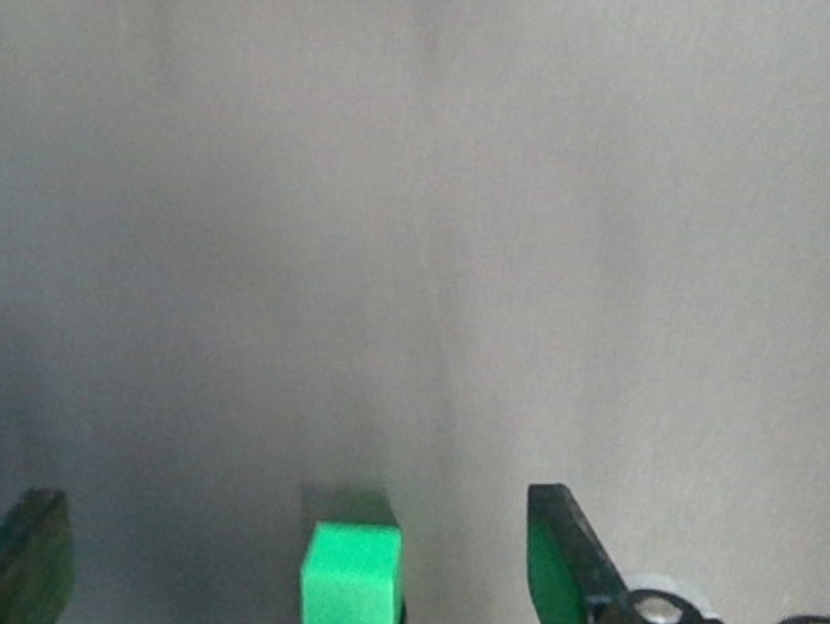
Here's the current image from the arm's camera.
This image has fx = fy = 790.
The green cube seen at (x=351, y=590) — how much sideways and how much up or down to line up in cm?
1.0 right, then 7.0 down
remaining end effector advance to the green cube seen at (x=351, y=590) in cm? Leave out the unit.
10.6
